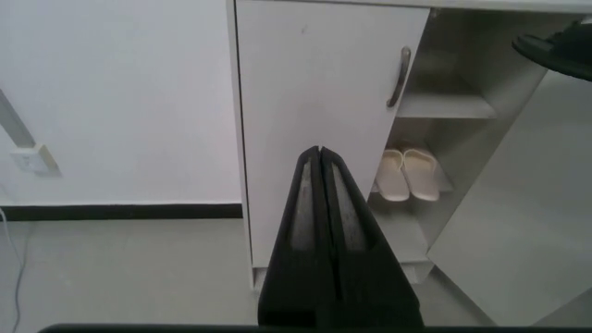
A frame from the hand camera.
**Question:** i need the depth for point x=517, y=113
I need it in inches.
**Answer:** 20.2

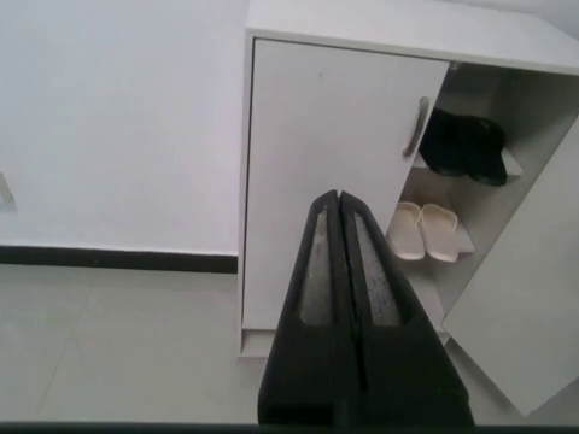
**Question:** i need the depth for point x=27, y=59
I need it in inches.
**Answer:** 27.8

